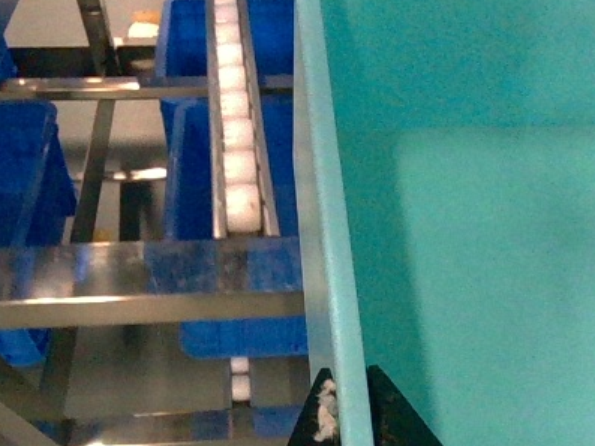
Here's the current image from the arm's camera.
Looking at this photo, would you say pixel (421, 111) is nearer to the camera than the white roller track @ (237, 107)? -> yep
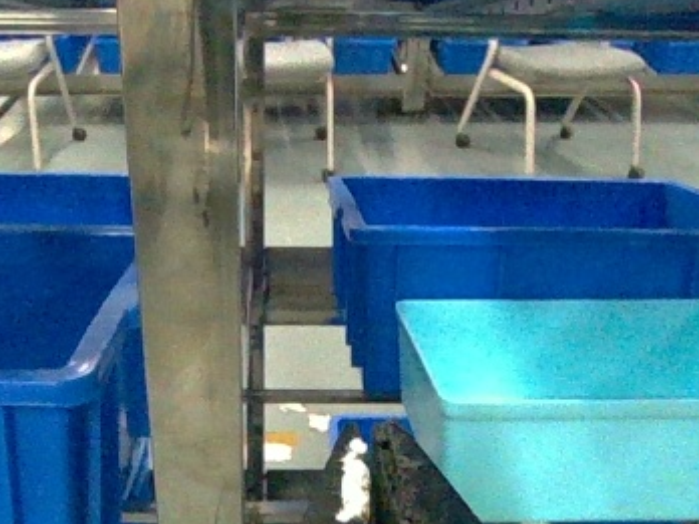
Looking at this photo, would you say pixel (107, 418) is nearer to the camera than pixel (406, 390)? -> yep
